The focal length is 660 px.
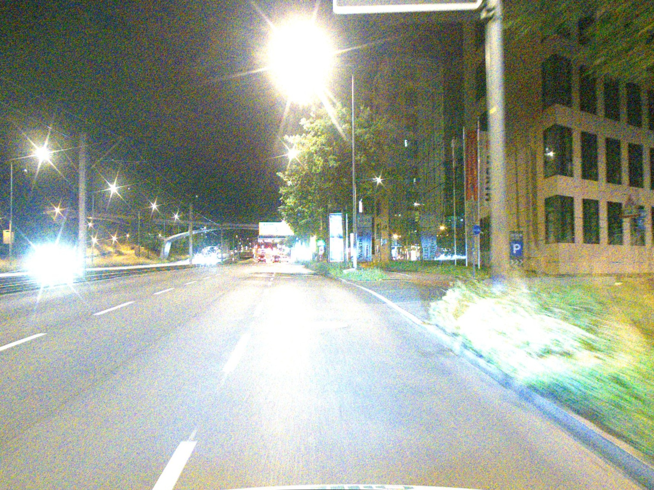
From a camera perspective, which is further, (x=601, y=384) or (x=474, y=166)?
(x=474, y=166)

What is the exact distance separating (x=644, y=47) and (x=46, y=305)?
525 inches

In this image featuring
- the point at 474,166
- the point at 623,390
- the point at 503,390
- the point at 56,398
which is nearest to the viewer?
the point at 623,390

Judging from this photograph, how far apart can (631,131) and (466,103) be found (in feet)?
46.4

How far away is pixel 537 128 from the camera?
35.7 metres

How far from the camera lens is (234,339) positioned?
34.1 feet

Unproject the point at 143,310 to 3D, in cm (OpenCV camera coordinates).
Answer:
(-399, 137, 1436)

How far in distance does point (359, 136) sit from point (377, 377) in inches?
1413

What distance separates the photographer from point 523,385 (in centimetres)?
688

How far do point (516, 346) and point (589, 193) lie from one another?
30415 millimetres

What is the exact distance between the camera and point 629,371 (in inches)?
219

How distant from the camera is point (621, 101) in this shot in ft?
124

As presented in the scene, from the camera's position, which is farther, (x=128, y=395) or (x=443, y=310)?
(x=443, y=310)

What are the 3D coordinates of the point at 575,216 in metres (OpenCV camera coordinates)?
(12.88, -1.39, 34.13)

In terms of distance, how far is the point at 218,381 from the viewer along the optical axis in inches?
285

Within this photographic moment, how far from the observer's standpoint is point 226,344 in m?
9.86

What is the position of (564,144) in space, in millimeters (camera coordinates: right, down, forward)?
(14275, -5773, 39647)

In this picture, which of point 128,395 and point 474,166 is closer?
point 128,395

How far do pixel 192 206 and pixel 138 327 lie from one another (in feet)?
221

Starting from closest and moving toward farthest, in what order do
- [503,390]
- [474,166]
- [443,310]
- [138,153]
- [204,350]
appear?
[503,390] < [204,350] < [443,310] < [138,153] < [474,166]

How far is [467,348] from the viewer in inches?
362

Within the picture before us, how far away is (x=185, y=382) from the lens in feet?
23.5

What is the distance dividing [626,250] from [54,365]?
117ft
